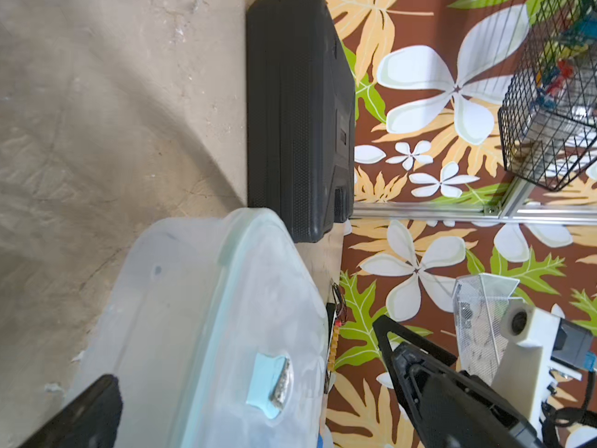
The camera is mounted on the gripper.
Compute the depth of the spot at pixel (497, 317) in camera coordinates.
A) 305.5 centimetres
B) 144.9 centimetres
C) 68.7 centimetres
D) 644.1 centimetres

C

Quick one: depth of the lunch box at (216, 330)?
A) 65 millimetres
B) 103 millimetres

B

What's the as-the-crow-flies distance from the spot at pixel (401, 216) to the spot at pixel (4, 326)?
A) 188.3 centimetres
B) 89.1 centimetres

B

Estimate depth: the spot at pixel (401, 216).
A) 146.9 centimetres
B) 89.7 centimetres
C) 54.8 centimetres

B

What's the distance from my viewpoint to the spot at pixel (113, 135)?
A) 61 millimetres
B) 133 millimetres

B

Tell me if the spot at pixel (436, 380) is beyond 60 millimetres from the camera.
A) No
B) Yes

B

